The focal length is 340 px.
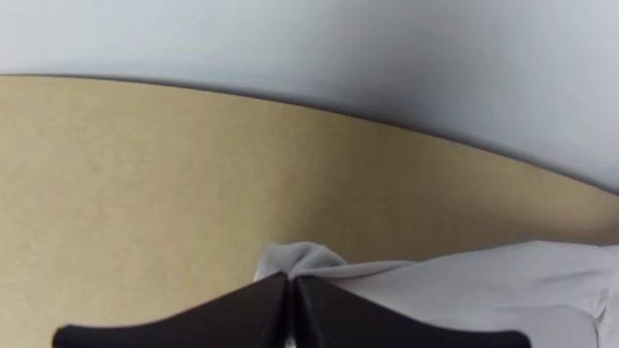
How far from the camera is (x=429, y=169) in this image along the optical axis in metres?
0.285

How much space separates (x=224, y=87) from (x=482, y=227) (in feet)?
0.832

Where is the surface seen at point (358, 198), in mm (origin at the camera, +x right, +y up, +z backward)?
(36, -18, -252)

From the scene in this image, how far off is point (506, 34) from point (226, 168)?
9.07 inches

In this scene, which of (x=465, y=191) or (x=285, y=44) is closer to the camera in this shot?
(x=285, y=44)

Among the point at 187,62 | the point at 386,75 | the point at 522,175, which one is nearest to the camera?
the point at 187,62

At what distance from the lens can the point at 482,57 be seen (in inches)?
9.35

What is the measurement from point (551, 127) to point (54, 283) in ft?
1.584

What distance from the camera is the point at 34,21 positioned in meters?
0.171

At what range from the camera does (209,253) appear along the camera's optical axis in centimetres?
20.4

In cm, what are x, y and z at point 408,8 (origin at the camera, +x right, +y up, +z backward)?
(6.6, 10.9, -20.1)

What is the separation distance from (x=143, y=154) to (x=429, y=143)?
23.7 centimetres

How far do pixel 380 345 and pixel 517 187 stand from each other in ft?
1.123

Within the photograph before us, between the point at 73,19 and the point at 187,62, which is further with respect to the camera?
the point at 187,62

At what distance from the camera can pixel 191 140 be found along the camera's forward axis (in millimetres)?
232

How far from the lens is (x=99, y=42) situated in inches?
8.13

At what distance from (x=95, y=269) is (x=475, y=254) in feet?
0.912

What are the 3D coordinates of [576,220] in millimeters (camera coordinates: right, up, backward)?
(343, -54, -336)

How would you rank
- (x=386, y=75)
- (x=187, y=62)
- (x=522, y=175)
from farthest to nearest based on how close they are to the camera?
(x=522, y=175) > (x=386, y=75) > (x=187, y=62)

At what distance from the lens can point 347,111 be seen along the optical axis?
1.008 ft

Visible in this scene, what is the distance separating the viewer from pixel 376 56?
0.244m

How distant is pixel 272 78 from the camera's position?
0.265 metres
